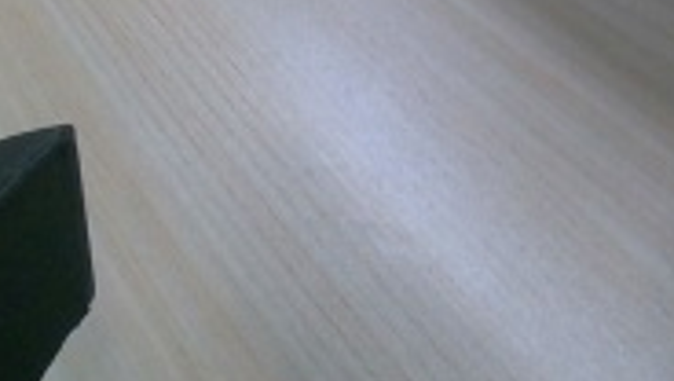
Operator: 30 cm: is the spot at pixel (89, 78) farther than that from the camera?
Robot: no
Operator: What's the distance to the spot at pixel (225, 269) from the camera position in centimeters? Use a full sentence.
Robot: Relative to the camera, the spot at pixel (225, 269) sits at a depth of 12.8 cm.
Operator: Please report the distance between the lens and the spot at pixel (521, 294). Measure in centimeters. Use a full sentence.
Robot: The scene depth at the spot at pixel (521, 294) is 11.9 cm.
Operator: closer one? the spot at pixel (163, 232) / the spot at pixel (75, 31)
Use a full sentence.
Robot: When the spot at pixel (163, 232) and the spot at pixel (75, 31) are compared by distance to the camera, the closer is the spot at pixel (163, 232).
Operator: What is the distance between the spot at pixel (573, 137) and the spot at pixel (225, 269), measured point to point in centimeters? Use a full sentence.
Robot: The distance of the spot at pixel (573, 137) from the spot at pixel (225, 269) is about 6.0 cm.
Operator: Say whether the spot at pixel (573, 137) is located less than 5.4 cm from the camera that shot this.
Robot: no
